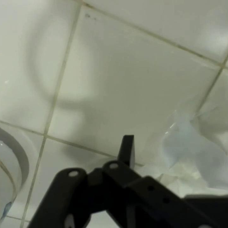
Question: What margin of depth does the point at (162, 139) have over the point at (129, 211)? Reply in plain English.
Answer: My estimate is 10.4 cm.

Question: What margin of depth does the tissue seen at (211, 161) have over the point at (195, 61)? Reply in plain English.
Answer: My estimate is 3.9 cm.

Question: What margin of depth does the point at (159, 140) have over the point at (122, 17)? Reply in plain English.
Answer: My estimate is 4.1 cm.

